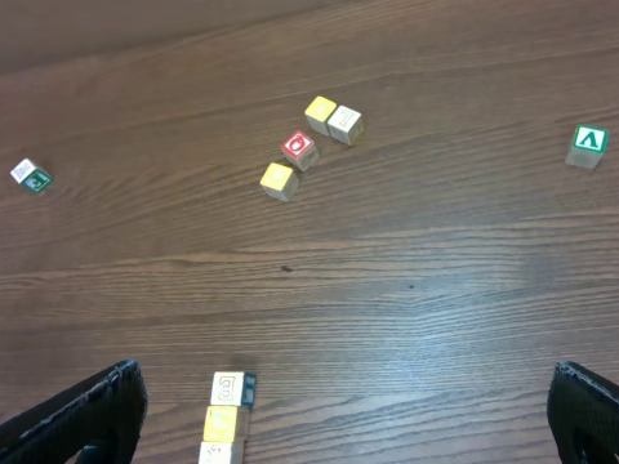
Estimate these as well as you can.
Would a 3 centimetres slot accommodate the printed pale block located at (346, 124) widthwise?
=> No.
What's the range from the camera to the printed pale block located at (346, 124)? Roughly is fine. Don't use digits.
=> Forty-eight centimetres.
